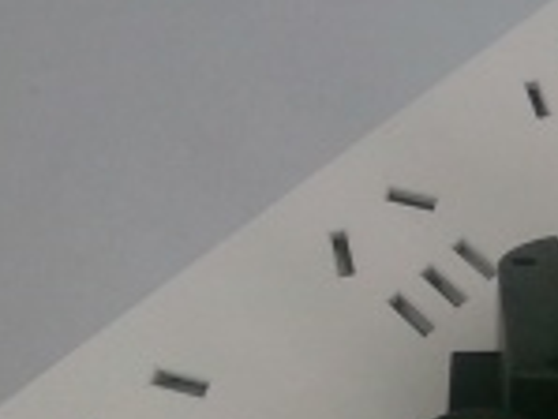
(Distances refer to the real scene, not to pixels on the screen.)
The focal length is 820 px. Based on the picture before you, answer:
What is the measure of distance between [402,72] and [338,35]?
1.8 cm

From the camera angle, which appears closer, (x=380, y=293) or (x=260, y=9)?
(x=380, y=293)

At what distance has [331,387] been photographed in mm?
109

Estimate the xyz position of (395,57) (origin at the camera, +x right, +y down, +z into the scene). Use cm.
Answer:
(2.6, -3.3, 18.0)

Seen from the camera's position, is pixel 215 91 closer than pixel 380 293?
No

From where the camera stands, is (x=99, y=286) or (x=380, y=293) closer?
(x=380, y=293)

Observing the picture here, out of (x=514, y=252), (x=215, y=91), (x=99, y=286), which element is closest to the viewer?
(x=514, y=252)

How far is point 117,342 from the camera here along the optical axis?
118mm

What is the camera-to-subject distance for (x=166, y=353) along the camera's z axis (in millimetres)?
116

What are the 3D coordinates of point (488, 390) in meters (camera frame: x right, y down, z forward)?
(0.022, 0.019, 0.081)

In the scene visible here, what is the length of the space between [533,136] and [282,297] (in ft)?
0.154

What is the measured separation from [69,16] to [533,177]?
0.120 metres

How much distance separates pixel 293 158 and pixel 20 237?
0.173 ft

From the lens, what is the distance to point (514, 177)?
0.122m

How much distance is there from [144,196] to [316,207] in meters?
0.054

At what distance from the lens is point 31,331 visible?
15.7 cm

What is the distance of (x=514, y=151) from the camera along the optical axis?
0.125 metres

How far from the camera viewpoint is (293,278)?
0.119 metres

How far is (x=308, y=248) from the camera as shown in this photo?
0.398 feet

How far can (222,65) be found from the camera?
185 millimetres

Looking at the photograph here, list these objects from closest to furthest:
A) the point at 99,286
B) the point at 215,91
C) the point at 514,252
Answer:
the point at 514,252 → the point at 99,286 → the point at 215,91

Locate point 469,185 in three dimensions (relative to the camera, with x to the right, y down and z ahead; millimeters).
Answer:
(29, -4, 123)
